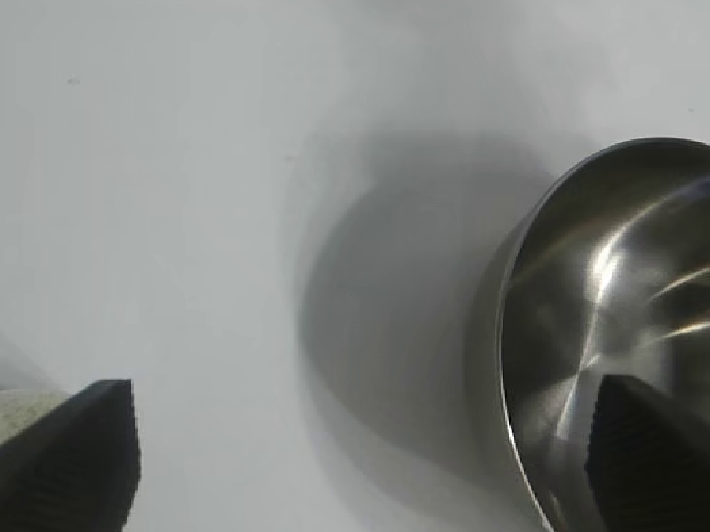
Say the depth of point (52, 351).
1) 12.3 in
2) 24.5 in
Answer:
1) 12.3 in
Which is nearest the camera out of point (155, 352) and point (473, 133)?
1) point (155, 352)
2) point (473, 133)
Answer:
1) point (155, 352)
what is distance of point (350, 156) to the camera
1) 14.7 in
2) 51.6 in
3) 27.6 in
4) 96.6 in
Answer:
1) 14.7 in
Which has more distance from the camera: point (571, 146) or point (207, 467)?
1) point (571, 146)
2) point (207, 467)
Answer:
1) point (571, 146)
